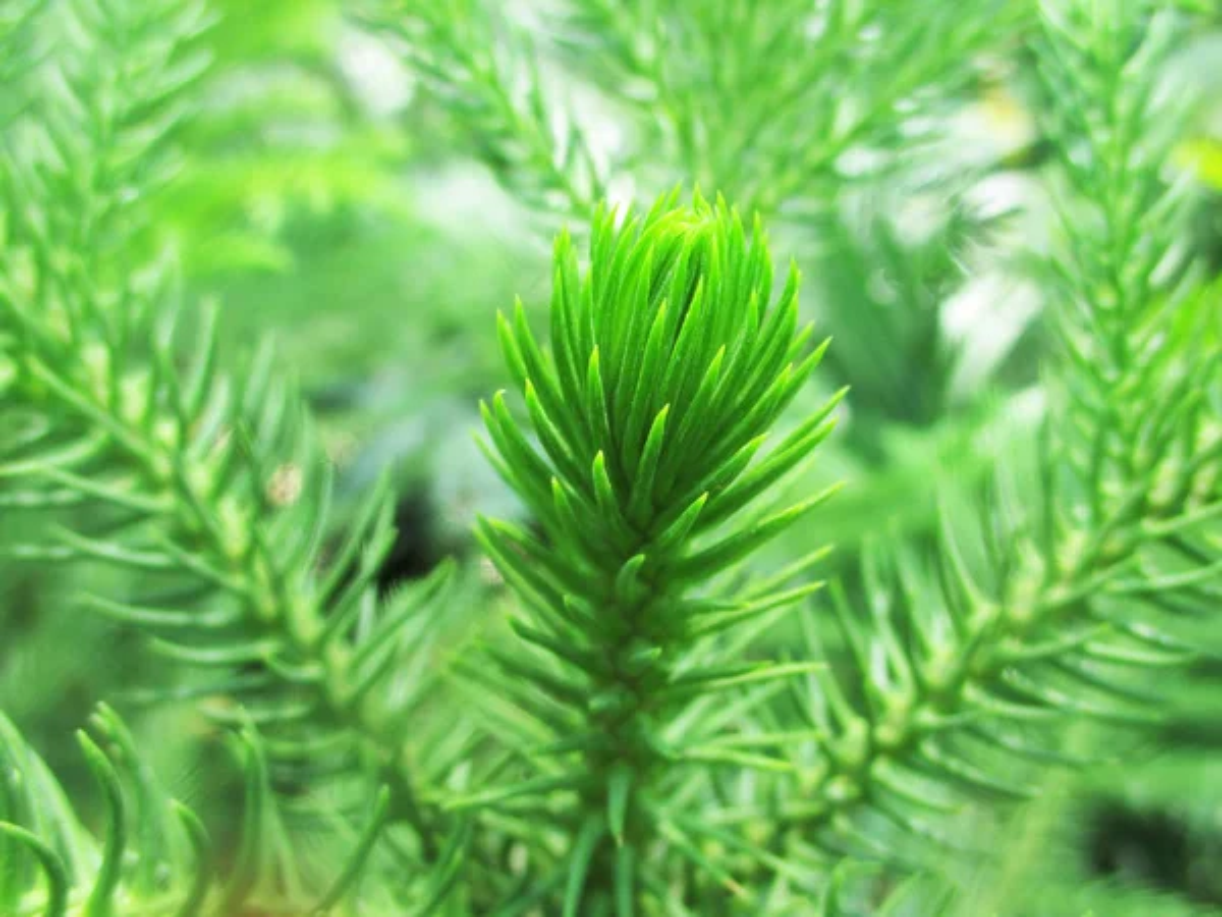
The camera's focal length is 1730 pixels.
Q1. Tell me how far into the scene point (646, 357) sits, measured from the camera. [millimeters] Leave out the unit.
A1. 149

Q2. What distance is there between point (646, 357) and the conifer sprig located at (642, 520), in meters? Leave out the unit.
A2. 0.018

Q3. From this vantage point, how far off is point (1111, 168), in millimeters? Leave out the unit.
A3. 193

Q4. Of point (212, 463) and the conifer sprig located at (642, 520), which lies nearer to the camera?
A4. conifer sprig located at (642, 520)

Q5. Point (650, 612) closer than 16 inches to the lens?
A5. yes

